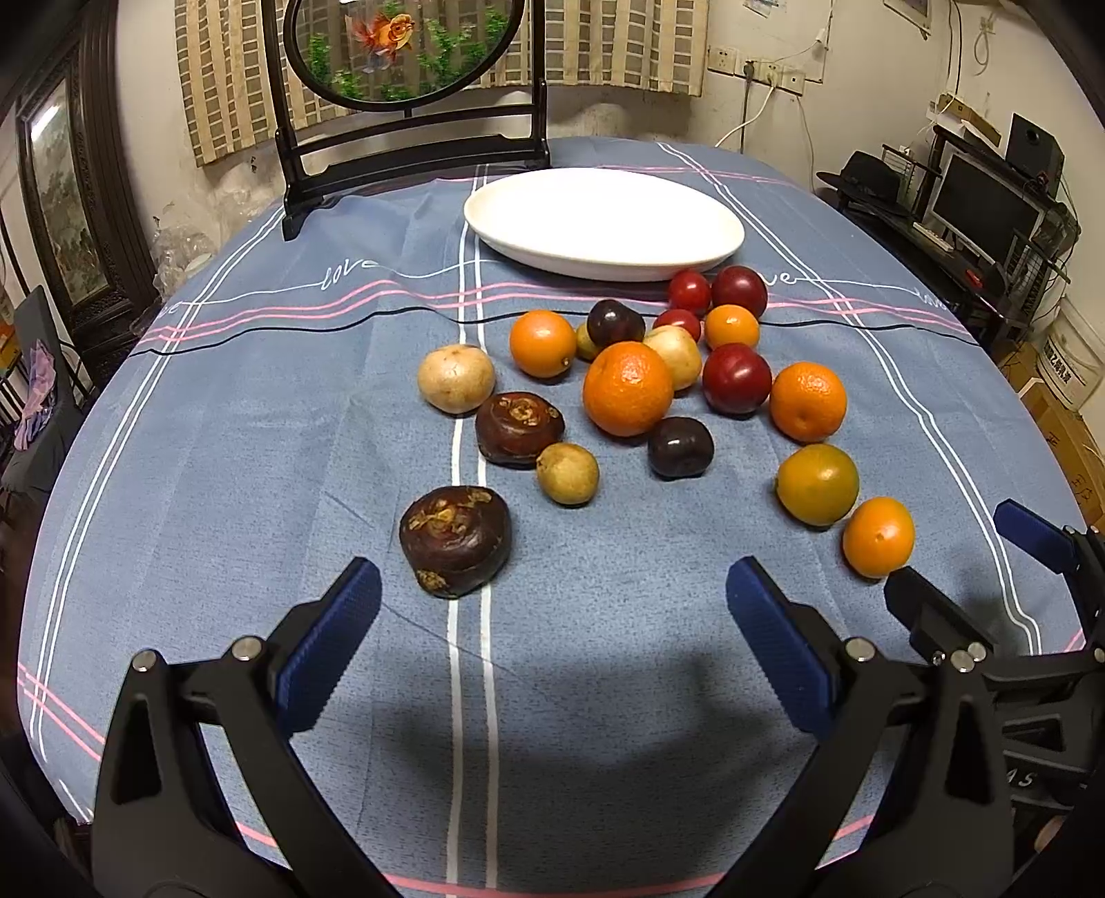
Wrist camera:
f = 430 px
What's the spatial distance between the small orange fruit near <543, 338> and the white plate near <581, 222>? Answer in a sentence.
I get 8.6 inches.

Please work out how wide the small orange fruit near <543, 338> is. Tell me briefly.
Maybe 1.4 inches.

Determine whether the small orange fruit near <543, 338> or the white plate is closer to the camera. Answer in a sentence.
The small orange fruit is in front.

